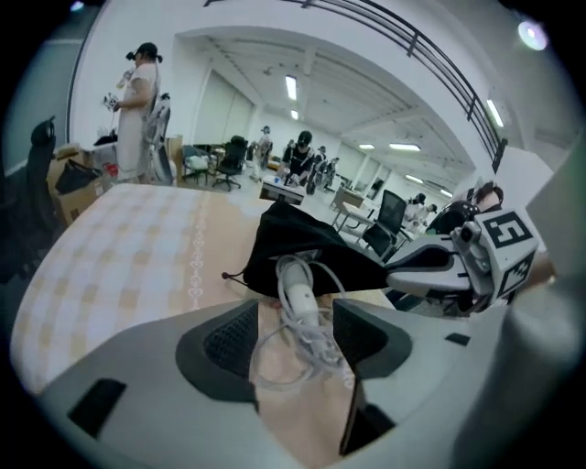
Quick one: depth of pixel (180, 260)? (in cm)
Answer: Roughly 17.8 cm.
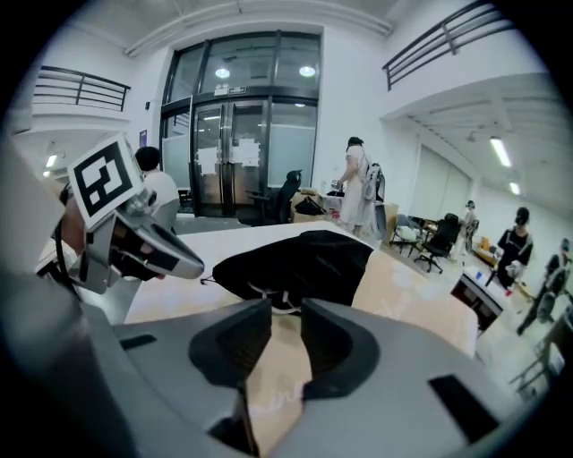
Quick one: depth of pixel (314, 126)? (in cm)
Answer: Roughly 217.5 cm.
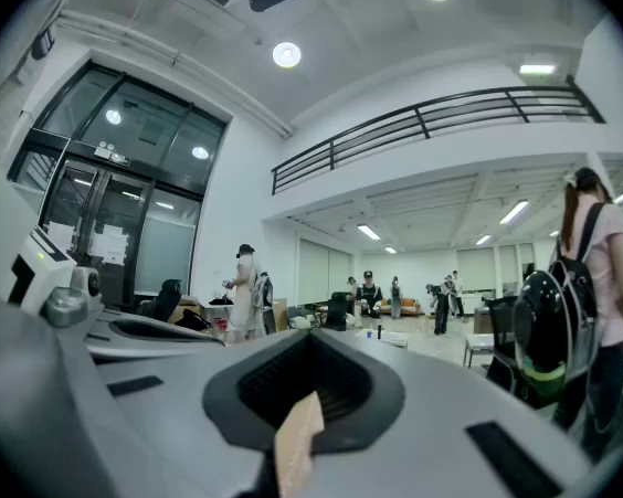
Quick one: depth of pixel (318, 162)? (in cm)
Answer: Roughly 291.5 cm.
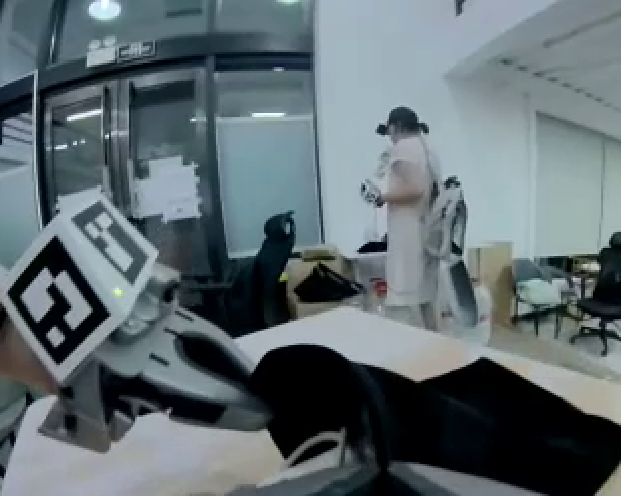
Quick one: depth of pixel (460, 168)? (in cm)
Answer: Roughly 272.3 cm.
